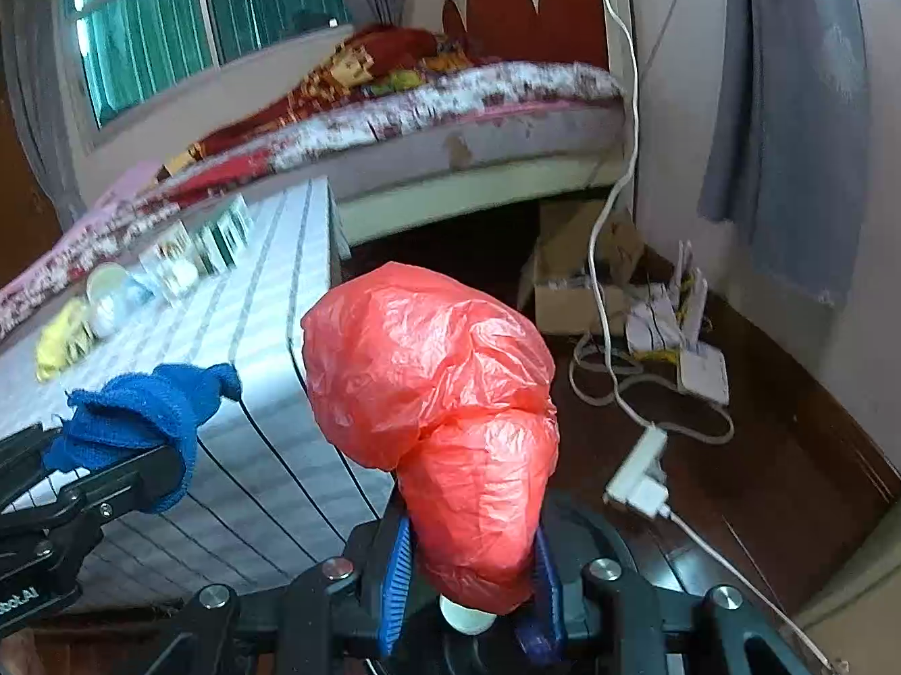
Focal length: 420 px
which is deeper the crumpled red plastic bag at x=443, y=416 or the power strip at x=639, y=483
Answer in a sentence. Comparing the crumpled red plastic bag at x=443, y=416 with the power strip at x=639, y=483, the object at greater depth is the power strip.
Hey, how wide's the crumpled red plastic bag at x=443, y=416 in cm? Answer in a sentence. Side to side, the width of the crumpled red plastic bag at x=443, y=416 is about 5.2 cm.
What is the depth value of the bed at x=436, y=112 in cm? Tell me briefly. The depth of the bed at x=436, y=112 is 68.3 cm.
